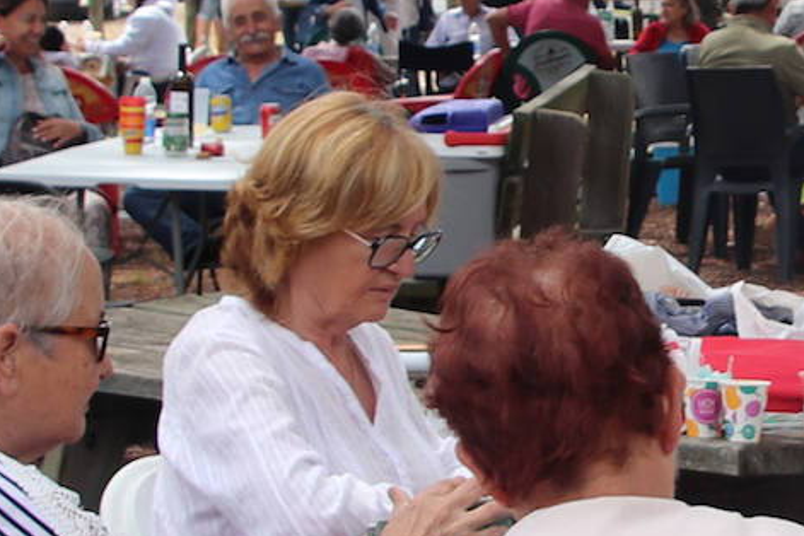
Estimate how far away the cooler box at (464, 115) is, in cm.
842.2
